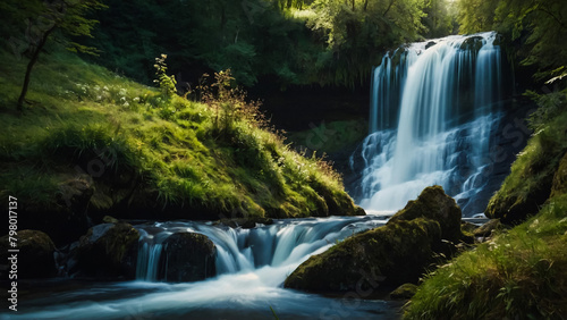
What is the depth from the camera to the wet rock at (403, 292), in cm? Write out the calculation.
Edges: (390, 292), (416, 292)
True span across the line of sight ≈ 27.2 cm
Span in pixels = 416 - 390 = 26 px
Focal length ≈ 390 px
Distance from the camera = focal length × true span / span in pixels = 390 × 27.2 / 26 = 408.0 cm
